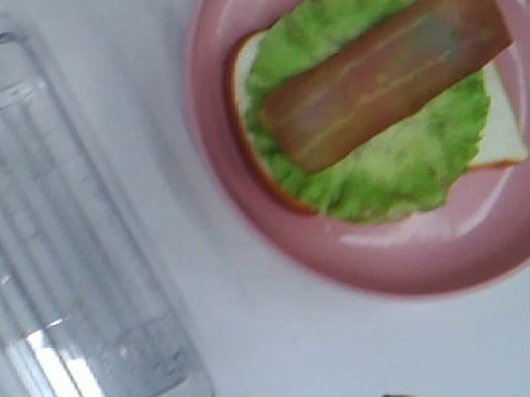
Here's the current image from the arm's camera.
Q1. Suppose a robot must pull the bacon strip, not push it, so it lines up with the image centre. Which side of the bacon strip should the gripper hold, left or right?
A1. left

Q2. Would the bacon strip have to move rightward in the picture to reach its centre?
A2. no

